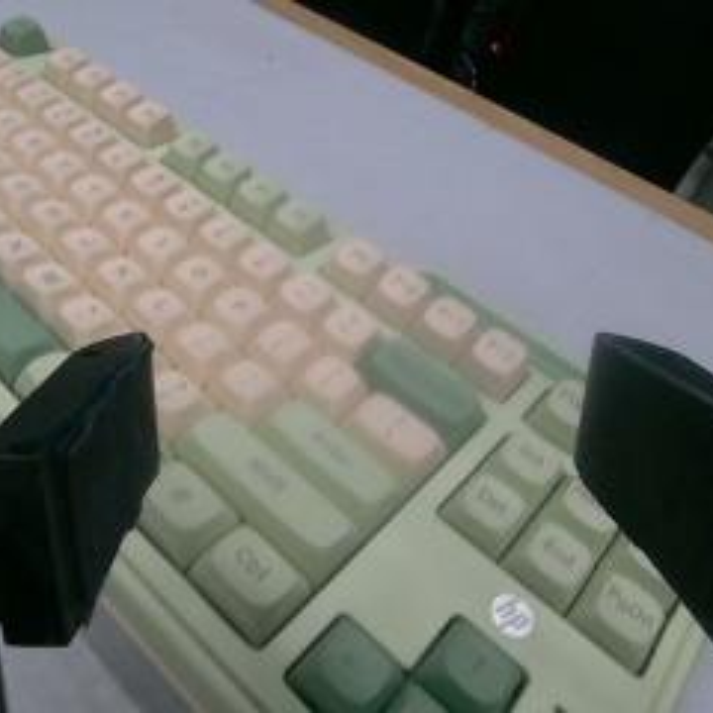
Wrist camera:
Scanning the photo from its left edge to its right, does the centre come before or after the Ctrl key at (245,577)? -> after
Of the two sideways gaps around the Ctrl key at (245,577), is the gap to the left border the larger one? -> no
